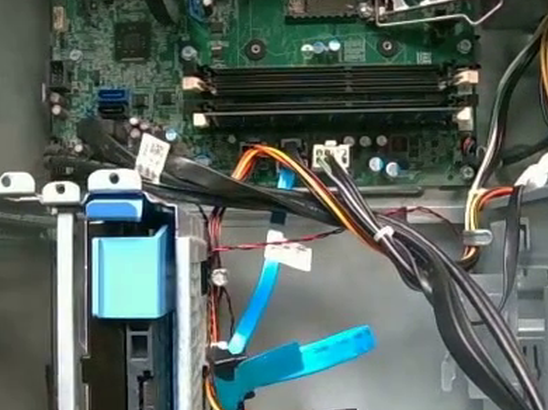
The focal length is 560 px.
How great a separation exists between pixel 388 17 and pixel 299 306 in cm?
17.4

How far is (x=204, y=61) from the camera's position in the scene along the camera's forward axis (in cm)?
32.8

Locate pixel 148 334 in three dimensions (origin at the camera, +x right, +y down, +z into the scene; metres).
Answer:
(-0.041, 0.043, 0.179)

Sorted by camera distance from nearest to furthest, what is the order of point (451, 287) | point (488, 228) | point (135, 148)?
point (451, 287), point (488, 228), point (135, 148)

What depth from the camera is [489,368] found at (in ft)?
0.683

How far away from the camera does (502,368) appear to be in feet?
0.707

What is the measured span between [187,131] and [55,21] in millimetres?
101

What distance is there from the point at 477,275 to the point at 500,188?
5.0 centimetres

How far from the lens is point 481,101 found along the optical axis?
1.087ft

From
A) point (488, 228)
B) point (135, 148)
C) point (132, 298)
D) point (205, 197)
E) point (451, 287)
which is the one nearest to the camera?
point (132, 298)

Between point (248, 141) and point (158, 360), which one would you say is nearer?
point (158, 360)

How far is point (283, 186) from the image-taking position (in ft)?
0.928

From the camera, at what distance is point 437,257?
0.253 meters

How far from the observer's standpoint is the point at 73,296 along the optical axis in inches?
7.07

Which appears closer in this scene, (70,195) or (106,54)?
(70,195)

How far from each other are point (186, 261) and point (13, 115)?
0.478 feet

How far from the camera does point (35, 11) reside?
0.308 metres

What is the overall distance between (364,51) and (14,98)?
0.629ft

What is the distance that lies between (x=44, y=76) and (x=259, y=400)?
0.746 feet

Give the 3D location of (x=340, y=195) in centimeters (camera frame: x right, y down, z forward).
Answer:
(3.2, -0.4, 27.2)

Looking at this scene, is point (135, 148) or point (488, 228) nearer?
point (488, 228)

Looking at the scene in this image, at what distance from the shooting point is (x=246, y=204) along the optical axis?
0.871 feet

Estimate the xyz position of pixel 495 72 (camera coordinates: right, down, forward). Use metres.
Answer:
(0.128, -0.076, 0.336)
